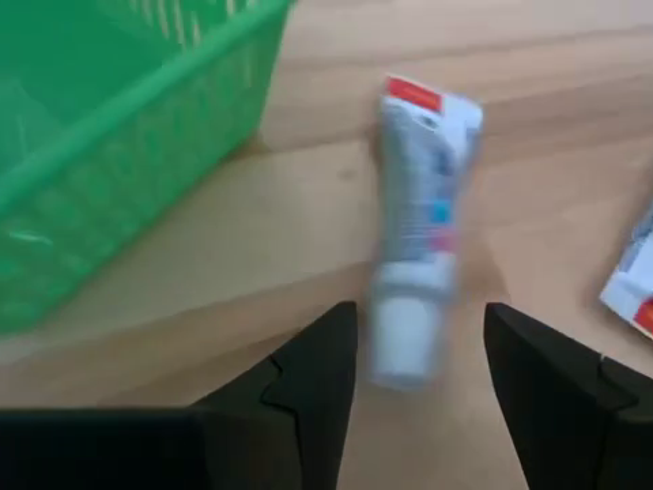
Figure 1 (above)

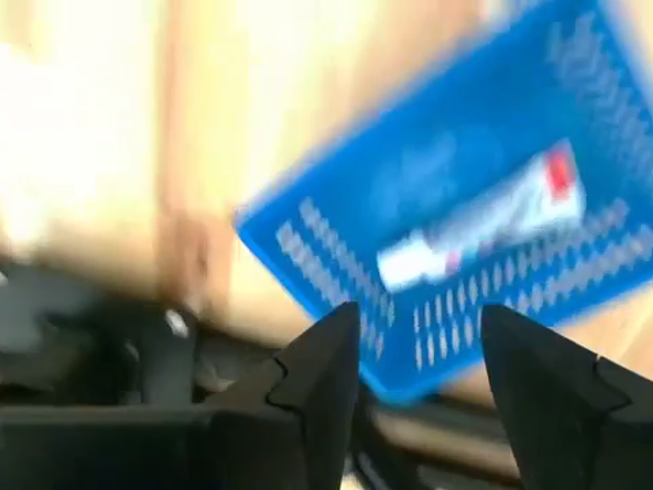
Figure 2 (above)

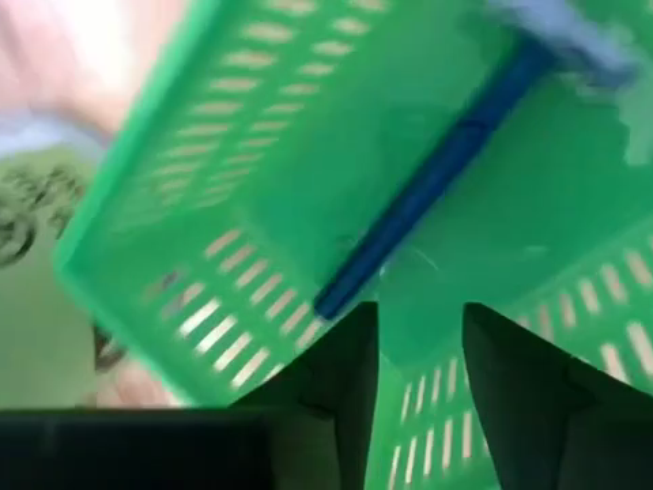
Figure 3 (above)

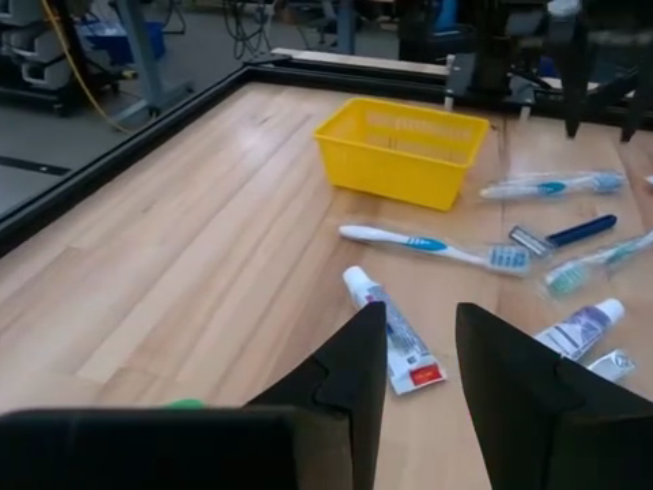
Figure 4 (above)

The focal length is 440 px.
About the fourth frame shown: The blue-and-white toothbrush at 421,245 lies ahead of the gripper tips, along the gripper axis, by 24.1 cm.
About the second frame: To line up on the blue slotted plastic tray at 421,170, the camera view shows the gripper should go up.
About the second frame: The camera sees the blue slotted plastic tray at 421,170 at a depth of 21.3 cm.
